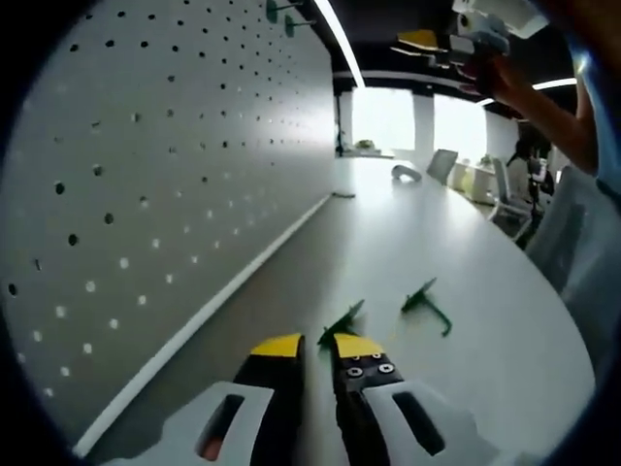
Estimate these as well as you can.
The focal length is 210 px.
Input: In terms of distance from the camera, by what margin does the spot at pixel (449, 197) exceed the spot at pixel (149, 172)?
Output: 404 millimeters
Input: Tell me if the spot at pixel (309, 268) is farther away than the spot at pixel (160, 250). Write 1 for yes and 0 for no.
Output: 1
Input: Is it the spot at pixel (293, 86) or the spot at pixel (350, 165) that's farther from the camera?
Output: the spot at pixel (350, 165)
Input: What is the true 3D distance from the spot at pixel (293, 86) to the spot at pixel (309, 268)?
Output: 242 millimeters
